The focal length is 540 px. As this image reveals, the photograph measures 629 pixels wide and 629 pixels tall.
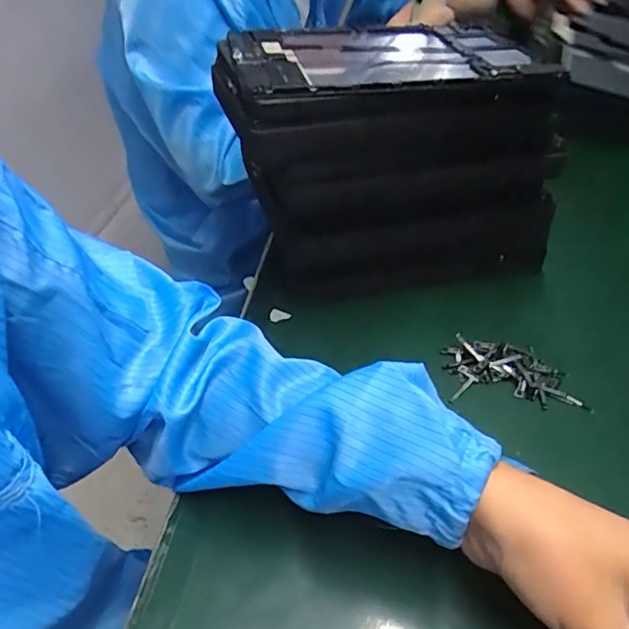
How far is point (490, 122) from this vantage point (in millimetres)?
423

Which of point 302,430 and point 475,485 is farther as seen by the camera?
point 302,430

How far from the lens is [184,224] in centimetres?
90.7

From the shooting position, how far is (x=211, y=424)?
1.065 feet

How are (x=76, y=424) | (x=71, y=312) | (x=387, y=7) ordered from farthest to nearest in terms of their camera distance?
1. (x=387, y=7)
2. (x=76, y=424)
3. (x=71, y=312)

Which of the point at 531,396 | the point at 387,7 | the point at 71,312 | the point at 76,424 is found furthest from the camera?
the point at 387,7

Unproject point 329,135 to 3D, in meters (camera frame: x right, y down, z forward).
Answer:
(0.010, -0.126, 0.379)

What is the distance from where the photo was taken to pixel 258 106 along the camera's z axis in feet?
1.176

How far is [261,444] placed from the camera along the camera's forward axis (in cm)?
29.7

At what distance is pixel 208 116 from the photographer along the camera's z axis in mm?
658

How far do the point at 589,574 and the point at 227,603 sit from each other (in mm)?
179

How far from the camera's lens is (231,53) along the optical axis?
0.422 m

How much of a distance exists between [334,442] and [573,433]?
21.6 centimetres

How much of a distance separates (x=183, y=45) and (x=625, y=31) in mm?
699

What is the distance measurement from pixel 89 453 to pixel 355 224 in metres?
0.263

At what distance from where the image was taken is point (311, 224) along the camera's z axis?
0.430 meters

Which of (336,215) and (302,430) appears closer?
(302,430)

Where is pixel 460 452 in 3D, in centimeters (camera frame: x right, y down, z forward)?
(6.9, 6.5, 25.5)

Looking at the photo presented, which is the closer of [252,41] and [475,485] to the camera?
[475,485]

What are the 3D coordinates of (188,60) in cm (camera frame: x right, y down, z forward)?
(-14.8, -29.9, 63.6)

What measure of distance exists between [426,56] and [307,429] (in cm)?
32.9

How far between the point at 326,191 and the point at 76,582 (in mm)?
302

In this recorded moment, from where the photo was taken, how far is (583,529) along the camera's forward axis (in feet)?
0.757
